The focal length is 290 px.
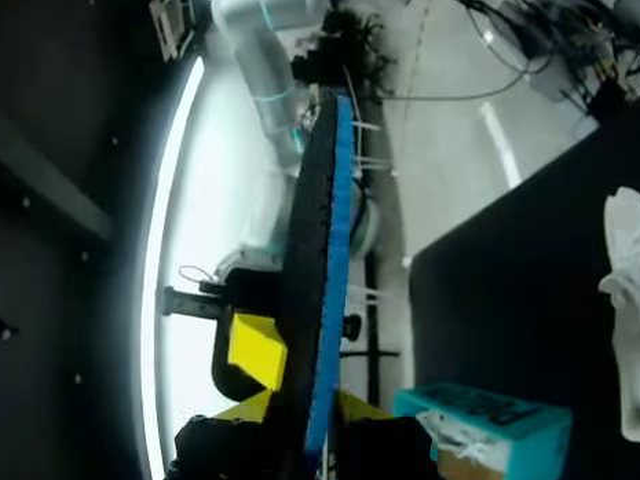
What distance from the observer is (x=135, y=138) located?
3058 mm

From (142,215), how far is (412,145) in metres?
2.77

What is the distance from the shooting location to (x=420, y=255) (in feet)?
2.81

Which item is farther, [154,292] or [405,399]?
[154,292]

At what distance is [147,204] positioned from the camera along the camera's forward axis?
272.4 cm

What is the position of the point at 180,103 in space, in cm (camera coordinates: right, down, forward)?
(-179.0, -188.1, 325.7)

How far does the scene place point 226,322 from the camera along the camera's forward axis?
0.638ft

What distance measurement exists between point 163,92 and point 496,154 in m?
4.08

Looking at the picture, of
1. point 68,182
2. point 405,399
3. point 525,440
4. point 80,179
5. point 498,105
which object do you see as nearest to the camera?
point 525,440

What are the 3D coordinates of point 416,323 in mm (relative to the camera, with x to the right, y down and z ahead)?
(301, 251, 836)

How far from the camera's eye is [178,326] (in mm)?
2767

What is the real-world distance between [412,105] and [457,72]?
753 mm

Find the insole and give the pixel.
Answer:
(321, 288)

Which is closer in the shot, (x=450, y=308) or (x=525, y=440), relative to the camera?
(x=525, y=440)

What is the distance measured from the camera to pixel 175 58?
2832 mm

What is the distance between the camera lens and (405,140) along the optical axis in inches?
102.17

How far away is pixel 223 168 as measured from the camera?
3399 millimetres

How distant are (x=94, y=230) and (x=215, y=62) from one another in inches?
138.37
